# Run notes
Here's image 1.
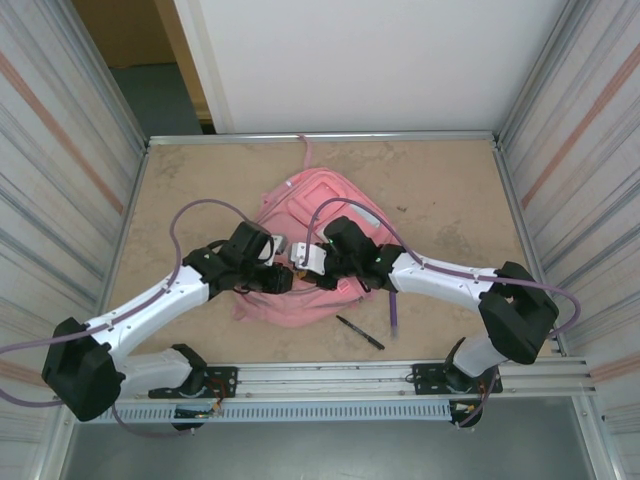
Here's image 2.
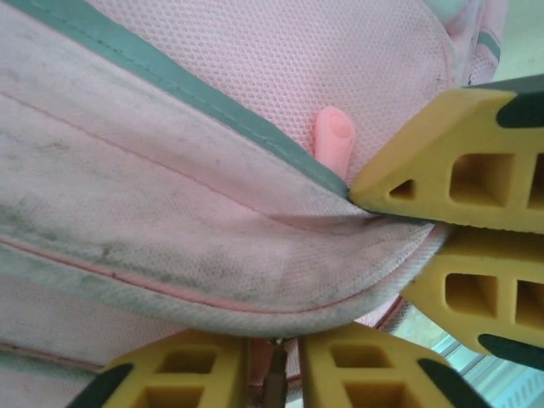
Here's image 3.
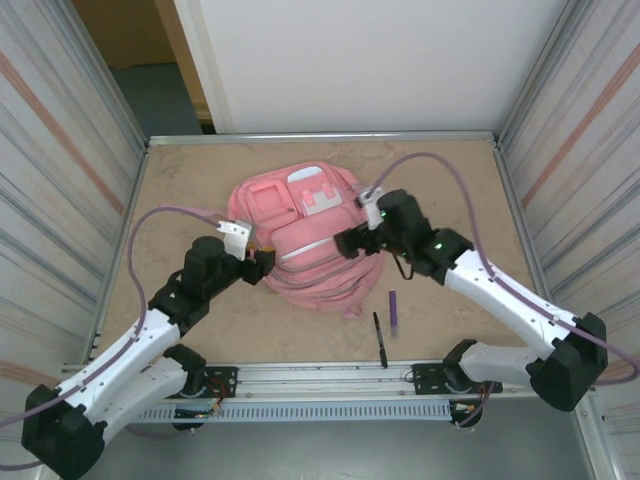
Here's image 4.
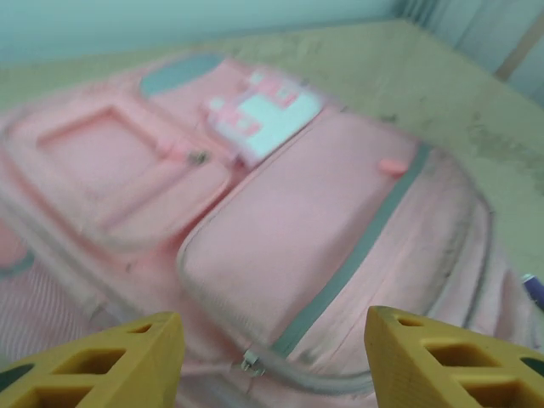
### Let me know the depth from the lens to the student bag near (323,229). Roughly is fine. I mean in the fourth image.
23 cm

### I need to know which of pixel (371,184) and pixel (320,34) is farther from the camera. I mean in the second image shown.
pixel (320,34)

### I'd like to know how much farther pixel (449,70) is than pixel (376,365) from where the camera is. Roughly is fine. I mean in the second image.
8 cm

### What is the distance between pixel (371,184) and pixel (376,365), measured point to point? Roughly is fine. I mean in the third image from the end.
4 cm

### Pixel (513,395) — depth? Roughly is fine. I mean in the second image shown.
32 cm

